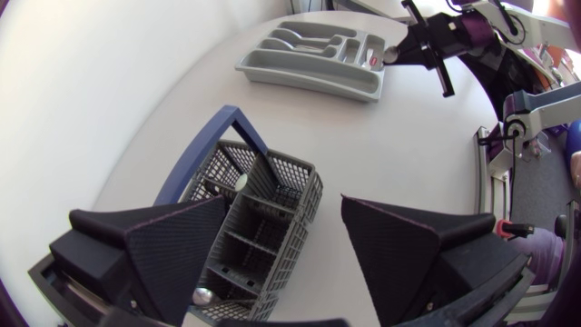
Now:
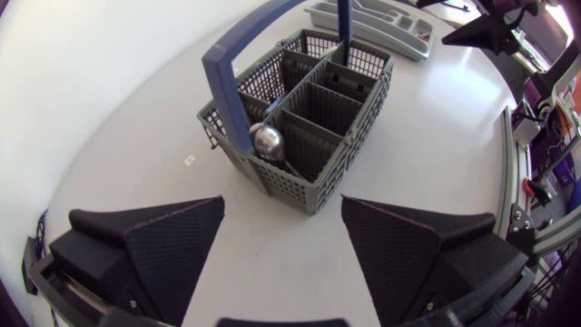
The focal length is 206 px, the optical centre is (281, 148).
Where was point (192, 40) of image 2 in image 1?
[139, 122]
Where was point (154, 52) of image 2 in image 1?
[108, 146]
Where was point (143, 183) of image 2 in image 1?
hidden
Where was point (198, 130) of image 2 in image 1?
hidden
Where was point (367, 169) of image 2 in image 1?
[311, 266]
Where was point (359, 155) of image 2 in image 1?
[303, 254]
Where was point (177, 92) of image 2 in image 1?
[137, 193]
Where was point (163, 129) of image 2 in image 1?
hidden
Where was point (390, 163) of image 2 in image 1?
[335, 256]
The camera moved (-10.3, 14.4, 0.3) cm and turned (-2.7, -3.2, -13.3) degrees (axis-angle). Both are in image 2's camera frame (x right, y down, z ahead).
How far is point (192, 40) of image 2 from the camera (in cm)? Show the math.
In image 1: (139, 122)
Lens distortion: too large to triangulate
Depth ≈ 56.4 cm
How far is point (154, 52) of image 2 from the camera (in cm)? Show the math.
In image 1: (108, 146)
Lens distortion: too large to triangulate
Depth ≈ 48.3 cm
